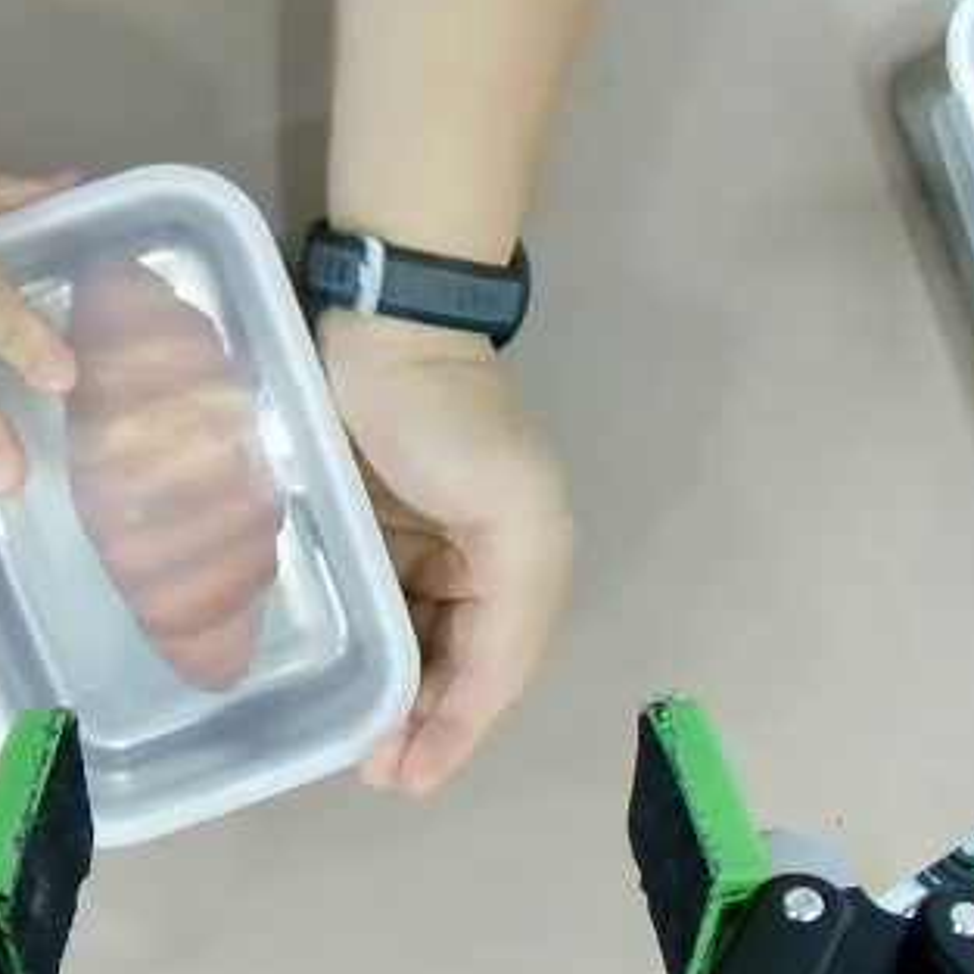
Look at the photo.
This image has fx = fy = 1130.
Not the length, the width: how wide is the golden croissant? (in millimetres) Answer: To fit around the golden croissant, the fingers should spread 61 millimeters.
What is the depth value of the golden croissant? (in millimetres) Answer: From the lens, the golden croissant is about 345 millimeters away.
how long the golden croissant in real life
(in millimetres) Answer: The longest side of the golden croissant is approximately 146 millimeters.
